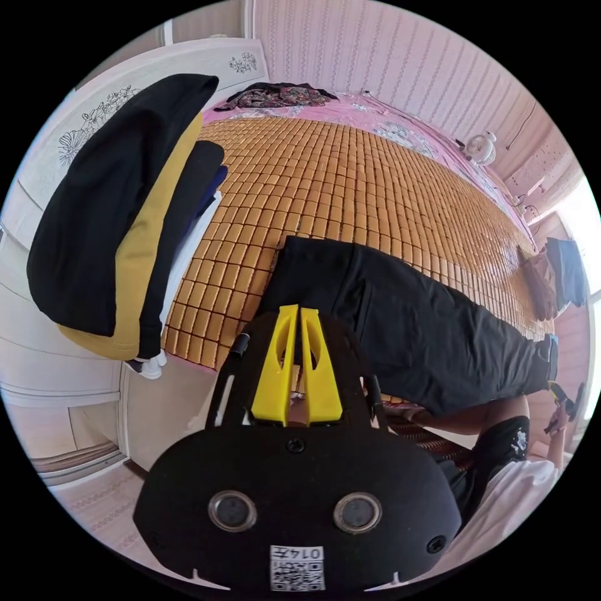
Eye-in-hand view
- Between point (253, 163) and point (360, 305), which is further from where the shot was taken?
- point (253, 163)
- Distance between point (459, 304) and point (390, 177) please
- around 38.5 cm
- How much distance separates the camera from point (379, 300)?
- around 26.9 cm
